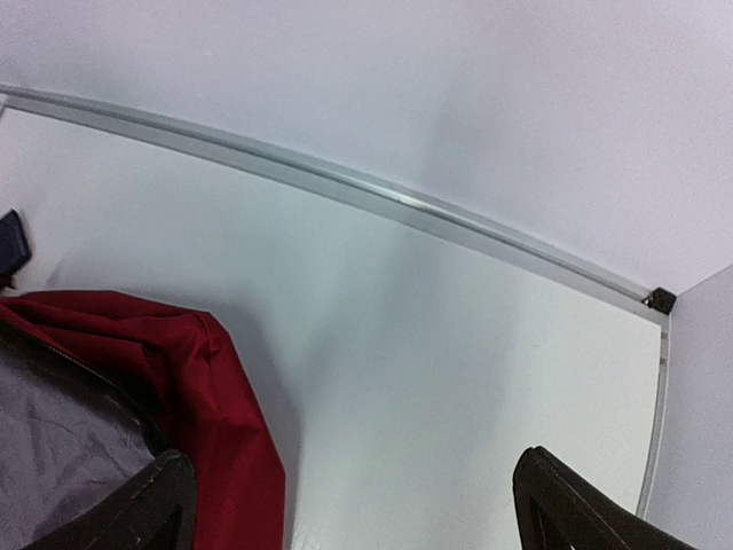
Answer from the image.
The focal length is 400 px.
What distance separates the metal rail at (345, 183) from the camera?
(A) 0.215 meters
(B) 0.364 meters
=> (B) 0.364 meters
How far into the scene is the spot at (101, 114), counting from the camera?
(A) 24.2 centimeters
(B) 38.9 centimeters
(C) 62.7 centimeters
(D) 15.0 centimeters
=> (B) 38.9 centimeters
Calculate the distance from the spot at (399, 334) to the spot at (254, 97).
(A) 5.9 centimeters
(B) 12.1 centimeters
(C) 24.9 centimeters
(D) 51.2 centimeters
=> (C) 24.9 centimeters
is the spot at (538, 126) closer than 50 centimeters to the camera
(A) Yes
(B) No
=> (A) Yes
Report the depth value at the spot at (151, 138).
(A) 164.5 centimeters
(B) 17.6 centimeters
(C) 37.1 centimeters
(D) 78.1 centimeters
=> (C) 37.1 centimeters
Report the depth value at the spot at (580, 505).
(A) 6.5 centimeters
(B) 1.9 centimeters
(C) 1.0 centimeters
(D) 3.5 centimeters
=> (A) 6.5 centimeters
